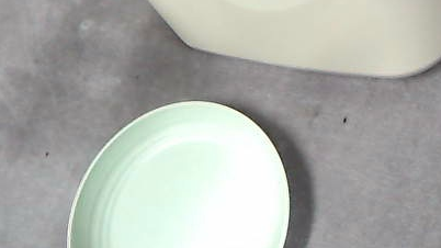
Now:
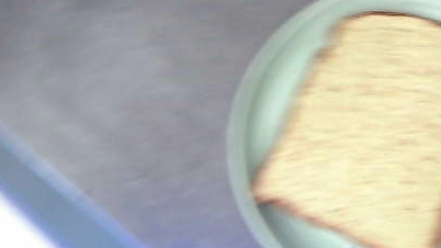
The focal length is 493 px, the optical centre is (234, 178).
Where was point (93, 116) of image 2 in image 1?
[27, 246]
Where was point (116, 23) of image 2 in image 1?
[41, 166]
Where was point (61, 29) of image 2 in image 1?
out of view
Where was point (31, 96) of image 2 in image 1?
out of view
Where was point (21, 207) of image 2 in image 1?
out of view
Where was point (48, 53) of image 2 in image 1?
out of view
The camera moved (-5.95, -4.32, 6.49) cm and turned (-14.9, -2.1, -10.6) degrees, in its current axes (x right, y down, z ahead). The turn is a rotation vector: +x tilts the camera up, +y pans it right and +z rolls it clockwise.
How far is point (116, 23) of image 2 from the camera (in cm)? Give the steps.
Match in image 1: (41, 166)
Lens distortion: small
Corrected for the turn = (41, 166) rotated by (14.9, 2.1, 10.6) degrees = (70, 0)
Disparity in x = 70 - 116 = -46 px
Pixels from centre = 70 - 234 = -164 px
Depth = (focal length * move right - pixels from centre * move ahead) / disparity = (493 * (-5.95) - (-164) * 6.49) / (-46) = (-2933.35 - (-1064.36)) / (-46) = -1868.99 / (-46) = 40.6 cm
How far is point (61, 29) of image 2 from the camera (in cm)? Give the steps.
Match in image 1: out of view, so can't triangulate
Estimated depth ~ 43.5 cm
